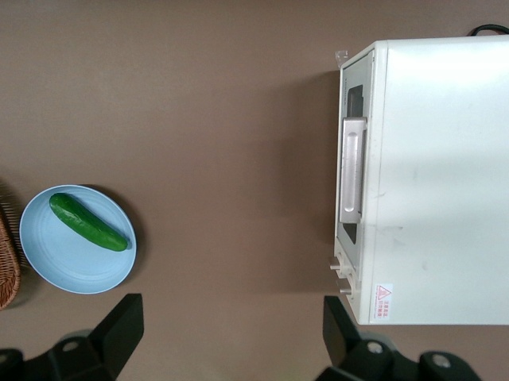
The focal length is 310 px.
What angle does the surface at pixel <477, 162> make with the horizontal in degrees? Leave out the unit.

1

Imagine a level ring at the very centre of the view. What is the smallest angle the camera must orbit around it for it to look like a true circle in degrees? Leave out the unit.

14

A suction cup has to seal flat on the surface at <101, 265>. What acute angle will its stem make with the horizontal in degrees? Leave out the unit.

88

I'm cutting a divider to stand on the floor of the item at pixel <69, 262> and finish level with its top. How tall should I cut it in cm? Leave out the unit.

1.7

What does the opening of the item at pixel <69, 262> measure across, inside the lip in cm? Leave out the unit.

21.0

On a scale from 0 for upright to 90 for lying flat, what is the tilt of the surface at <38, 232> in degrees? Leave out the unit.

70

